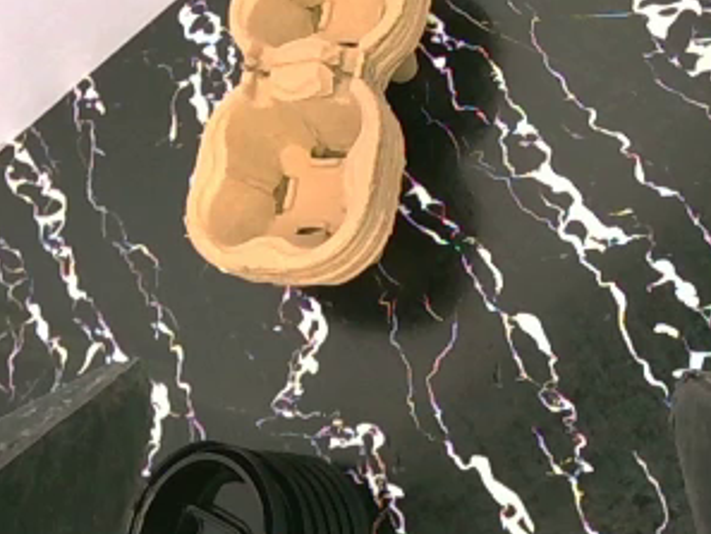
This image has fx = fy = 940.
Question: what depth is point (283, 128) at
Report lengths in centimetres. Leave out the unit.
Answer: 50.6

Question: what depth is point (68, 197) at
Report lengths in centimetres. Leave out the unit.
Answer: 63.2

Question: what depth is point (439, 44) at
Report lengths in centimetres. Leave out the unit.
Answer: 53.0

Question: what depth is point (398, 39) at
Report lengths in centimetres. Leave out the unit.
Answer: 47.2

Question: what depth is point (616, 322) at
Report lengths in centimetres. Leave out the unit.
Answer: 43.8

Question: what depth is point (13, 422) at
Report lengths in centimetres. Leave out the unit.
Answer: 11.6

